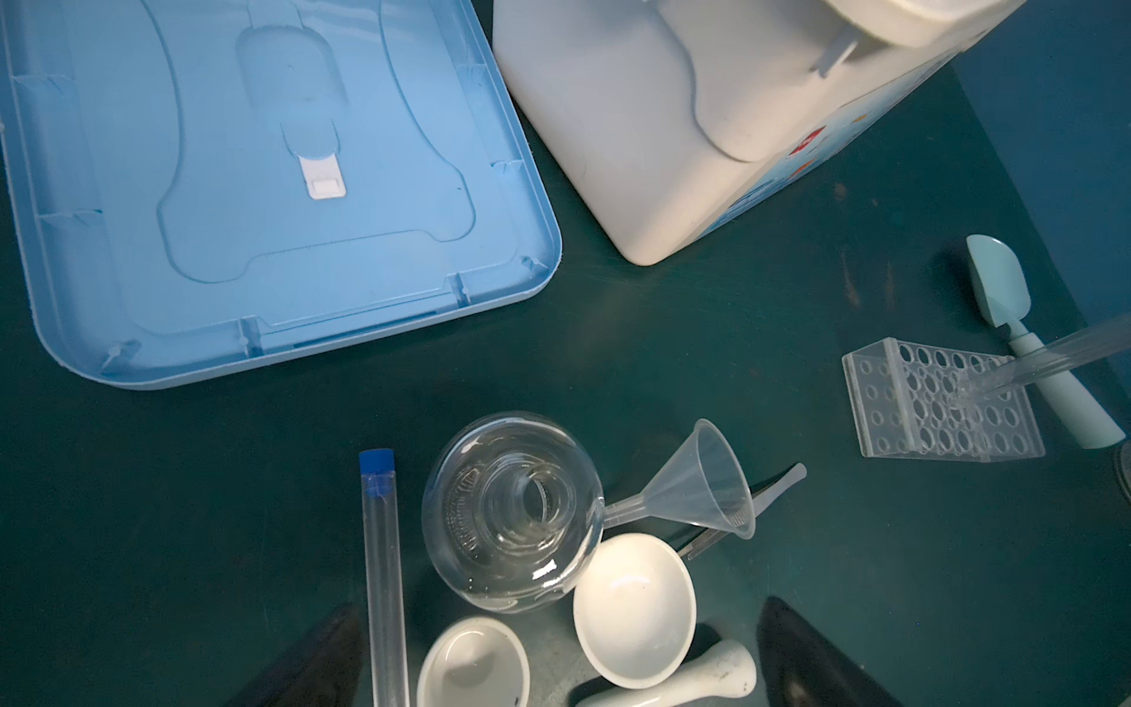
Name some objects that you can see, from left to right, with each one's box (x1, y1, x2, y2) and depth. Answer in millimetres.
- blue plastic lid: [0, 0, 561, 388], 200 mm
- clear plastic tube: [359, 450, 409, 707], 179 mm
- blue plastic lid: [359, 448, 395, 475], 188 mm
- white ceramic bowl: [417, 616, 530, 707], 181 mm
- white plastic container: [493, 0, 1024, 265], 182 mm
- white ceramic bowl: [574, 534, 696, 689], 200 mm
- clear plastic funnel: [603, 419, 755, 539], 200 mm
- metal tweezers: [678, 463, 807, 561], 232 mm

